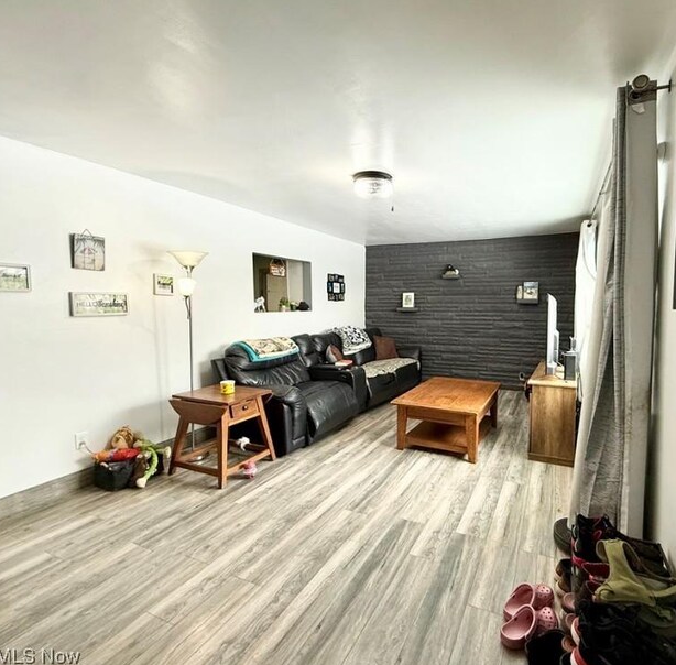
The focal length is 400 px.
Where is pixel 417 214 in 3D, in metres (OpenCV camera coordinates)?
(0.85, -1.26, 4.21)

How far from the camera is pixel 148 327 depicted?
10.4 feet

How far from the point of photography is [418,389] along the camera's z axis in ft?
13.0

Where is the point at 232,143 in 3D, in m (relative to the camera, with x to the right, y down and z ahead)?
(-0.63, -1.13, 2.38)

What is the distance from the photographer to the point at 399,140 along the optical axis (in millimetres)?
2306

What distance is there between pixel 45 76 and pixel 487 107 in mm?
1981

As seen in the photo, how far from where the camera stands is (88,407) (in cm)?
278

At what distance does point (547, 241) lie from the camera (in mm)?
5398

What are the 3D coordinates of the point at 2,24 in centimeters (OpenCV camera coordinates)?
(-116, -107, 138)

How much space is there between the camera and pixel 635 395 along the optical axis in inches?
63.8

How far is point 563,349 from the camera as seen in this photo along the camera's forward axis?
209 inches

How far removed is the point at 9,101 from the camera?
190 centimetres

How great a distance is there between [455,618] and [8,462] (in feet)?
8.43

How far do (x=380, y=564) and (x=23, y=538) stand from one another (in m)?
1.93

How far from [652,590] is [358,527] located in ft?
4.62

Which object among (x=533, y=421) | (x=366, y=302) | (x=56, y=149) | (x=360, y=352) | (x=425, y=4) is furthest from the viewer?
(x=366, y=302)

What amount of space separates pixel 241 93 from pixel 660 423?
2.25 meters

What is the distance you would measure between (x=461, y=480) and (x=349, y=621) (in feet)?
5.06

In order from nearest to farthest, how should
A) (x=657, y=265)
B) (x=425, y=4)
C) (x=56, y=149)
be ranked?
(x=425, y=4)
(x=657, y=265)
(x=56, y=149)

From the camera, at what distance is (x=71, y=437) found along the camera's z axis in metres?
2.68

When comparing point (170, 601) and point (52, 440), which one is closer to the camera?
point (170, 601)

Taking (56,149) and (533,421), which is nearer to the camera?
(56,149)

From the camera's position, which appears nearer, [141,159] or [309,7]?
[309,7]
